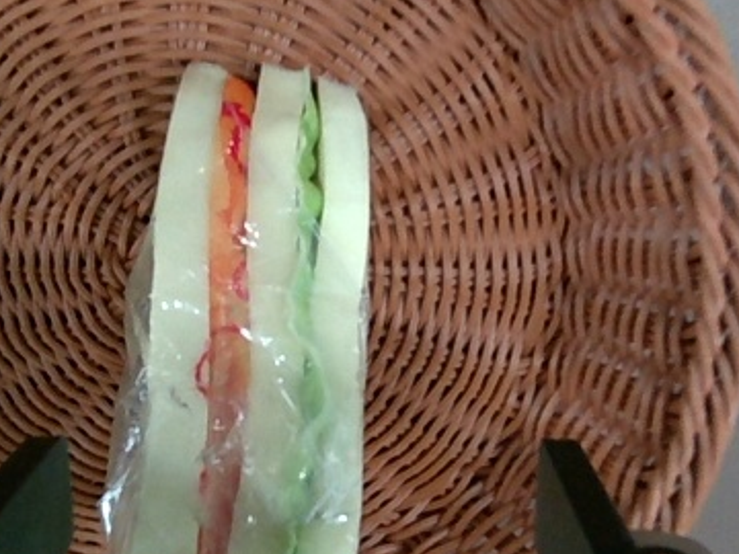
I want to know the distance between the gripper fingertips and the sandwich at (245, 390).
Looks like 1.9 cm.
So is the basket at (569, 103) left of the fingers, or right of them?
Right, that's it.
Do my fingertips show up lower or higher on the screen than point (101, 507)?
In the photo, the fingertips appear higher than point (101, 507).
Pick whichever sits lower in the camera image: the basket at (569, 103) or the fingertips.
In the camera image, the fingertips appear lower than the basket at (569, 103).
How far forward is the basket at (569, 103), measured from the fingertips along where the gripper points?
6.7 cm or so.
